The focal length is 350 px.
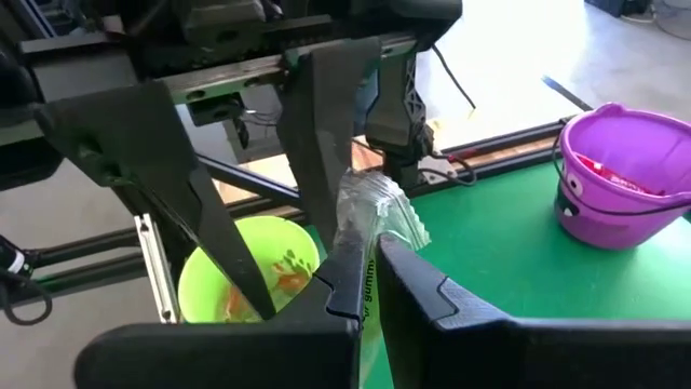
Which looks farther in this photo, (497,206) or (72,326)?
(72,326)

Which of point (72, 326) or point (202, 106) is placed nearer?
point (202, 106)

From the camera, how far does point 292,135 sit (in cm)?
13.9

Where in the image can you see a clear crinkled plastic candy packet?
(371, 216)

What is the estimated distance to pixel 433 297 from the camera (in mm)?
66

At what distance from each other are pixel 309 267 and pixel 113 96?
0.354 meters

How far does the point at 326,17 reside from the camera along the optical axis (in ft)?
0.410

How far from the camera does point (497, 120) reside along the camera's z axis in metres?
0.667

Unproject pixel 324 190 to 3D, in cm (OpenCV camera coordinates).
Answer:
(-0.7, -0.1, 12.0)

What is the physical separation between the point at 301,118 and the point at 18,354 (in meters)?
1.862

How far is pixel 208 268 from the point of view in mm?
398

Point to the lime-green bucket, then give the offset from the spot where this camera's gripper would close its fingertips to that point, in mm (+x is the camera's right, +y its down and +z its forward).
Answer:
(279, 240), offset (-89, 38, 314)

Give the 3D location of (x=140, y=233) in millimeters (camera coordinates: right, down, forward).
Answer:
(-265, 53, 455)

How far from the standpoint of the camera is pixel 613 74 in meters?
2.263

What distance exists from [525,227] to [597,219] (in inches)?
3.85

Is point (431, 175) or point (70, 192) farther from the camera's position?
point (70, 192)

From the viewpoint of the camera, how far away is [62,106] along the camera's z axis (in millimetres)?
81

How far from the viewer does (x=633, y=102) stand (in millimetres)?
2035

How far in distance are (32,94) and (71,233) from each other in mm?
2116
